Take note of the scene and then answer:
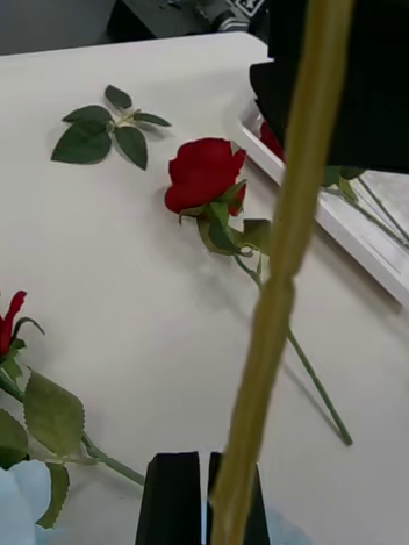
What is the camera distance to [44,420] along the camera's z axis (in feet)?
0.86

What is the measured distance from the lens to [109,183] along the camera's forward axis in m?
0.44

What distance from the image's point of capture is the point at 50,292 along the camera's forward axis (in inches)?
13.51

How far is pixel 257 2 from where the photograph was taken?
63.06 inches

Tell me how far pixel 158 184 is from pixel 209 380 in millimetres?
212

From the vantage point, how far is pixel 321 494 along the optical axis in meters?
0.36

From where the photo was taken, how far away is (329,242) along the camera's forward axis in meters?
0.57

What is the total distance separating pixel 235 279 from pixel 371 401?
17.8cm

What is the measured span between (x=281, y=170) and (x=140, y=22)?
1.70 metres

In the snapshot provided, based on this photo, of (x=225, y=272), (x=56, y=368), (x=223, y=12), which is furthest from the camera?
(x=223, y=12)

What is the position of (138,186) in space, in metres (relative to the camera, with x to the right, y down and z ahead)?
(-0.066, -0.087, 0.456)

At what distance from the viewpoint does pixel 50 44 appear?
1819mm

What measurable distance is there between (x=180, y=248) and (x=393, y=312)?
0.951ft

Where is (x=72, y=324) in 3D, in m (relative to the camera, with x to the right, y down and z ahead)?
(-0.097, 0.038, 0.338)

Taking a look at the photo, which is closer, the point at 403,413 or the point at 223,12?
the point at 403,413

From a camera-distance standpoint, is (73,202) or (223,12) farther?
(223,12)

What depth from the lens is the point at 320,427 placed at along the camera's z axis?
1.315ft
